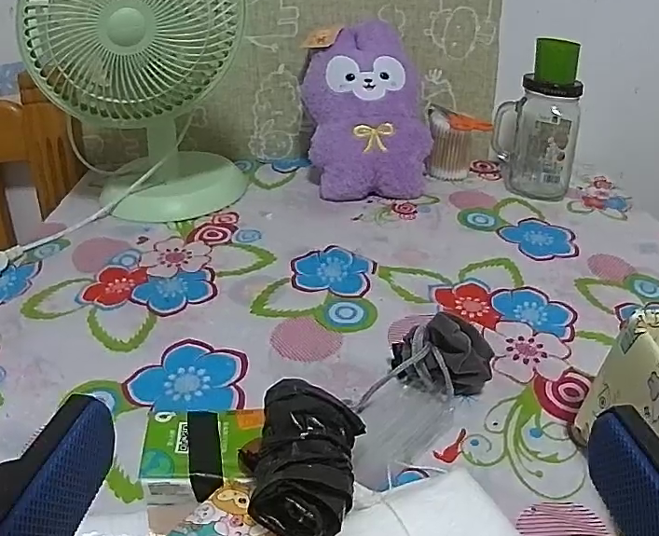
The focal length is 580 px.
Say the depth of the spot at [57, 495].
approximately 8.5 cm
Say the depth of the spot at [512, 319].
approximately 44.4 cm
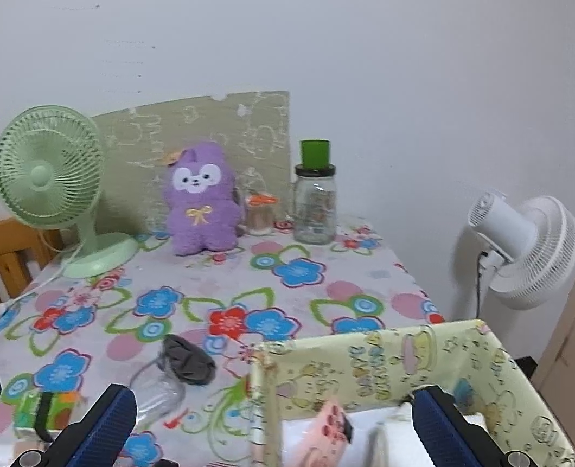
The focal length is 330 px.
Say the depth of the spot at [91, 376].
approximately 31.4 cm
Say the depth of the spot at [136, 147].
approximately 64.9 cm
